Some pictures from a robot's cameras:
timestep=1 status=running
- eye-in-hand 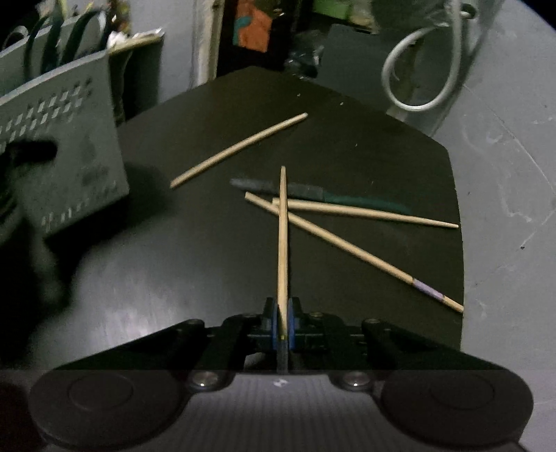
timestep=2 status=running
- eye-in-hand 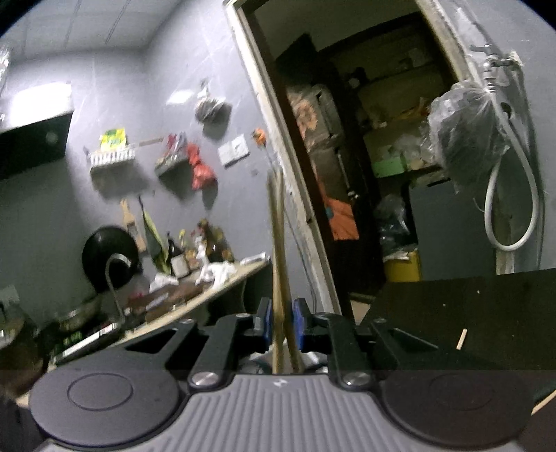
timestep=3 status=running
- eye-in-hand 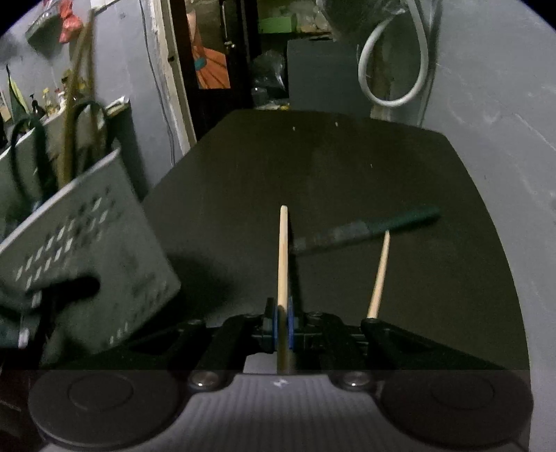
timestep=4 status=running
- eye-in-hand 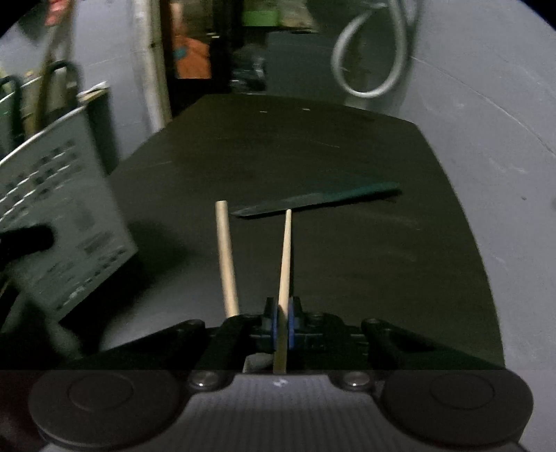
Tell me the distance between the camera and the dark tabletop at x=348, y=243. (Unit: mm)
Maybe 242 mm.
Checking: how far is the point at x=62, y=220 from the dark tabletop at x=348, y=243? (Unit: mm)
Straight line: 246 mm.
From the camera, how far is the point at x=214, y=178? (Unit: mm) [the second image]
The camera is 1206 mm from the point at x=214, y=178.
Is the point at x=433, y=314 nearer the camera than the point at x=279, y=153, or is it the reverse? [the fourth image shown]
I'd say the point at x=433, y=314.
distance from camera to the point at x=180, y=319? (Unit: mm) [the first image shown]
Looks like 166 mm.
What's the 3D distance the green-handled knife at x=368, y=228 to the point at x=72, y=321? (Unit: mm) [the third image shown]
293 mm
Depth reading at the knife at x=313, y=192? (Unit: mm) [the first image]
Roughly 268 mm.
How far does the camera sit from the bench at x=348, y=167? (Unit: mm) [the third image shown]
About 357 mm from the camera.
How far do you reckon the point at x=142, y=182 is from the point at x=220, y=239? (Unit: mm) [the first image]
It comes to 113 mm.
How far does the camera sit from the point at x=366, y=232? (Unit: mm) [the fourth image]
253 mm.
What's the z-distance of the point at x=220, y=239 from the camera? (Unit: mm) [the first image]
About 212 mm from the camera.
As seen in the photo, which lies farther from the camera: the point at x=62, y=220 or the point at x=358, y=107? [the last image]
Probably the point at x=358, y=107.
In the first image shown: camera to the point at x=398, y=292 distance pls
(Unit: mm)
The depth is 212 mm.
